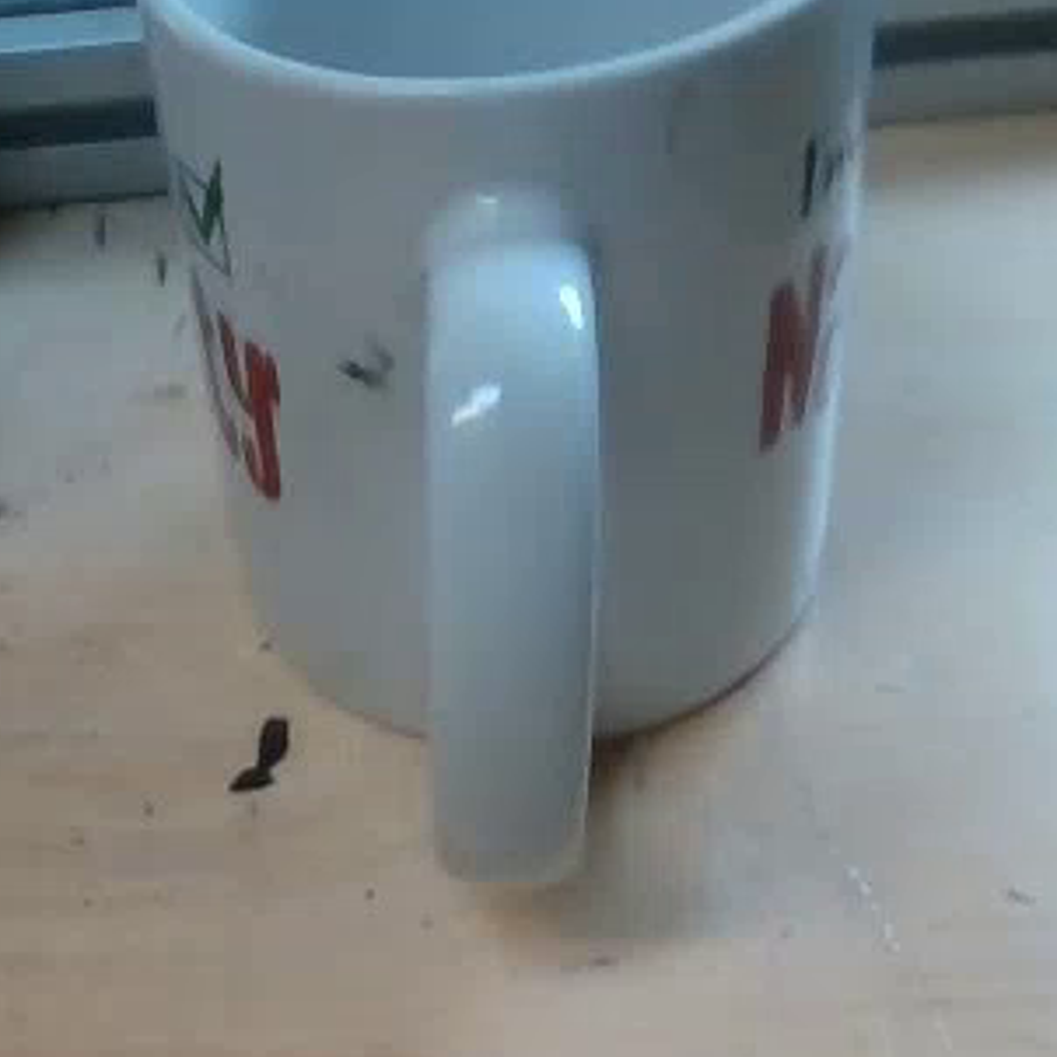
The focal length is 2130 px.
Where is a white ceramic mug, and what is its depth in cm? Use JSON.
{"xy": [516, 19], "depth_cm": 28.7}
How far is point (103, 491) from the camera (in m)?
0.327
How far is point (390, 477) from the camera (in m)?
0.251
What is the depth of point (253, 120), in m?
0.228
